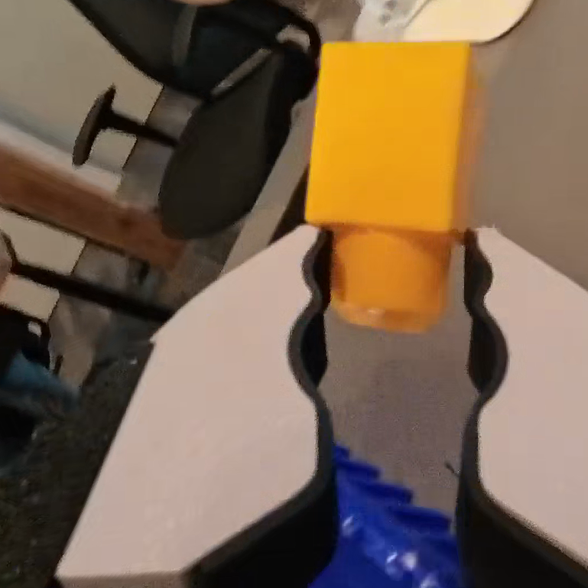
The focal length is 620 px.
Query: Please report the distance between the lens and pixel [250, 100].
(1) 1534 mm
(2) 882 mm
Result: 1
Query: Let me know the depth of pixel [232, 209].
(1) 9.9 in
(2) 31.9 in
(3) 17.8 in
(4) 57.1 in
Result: 4
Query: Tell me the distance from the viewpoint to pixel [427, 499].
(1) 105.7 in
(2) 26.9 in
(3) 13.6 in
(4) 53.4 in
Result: 3
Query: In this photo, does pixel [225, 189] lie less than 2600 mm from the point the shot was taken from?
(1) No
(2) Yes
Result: 2
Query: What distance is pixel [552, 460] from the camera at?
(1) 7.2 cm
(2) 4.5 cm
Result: 1
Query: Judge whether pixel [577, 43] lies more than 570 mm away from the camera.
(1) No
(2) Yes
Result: 1
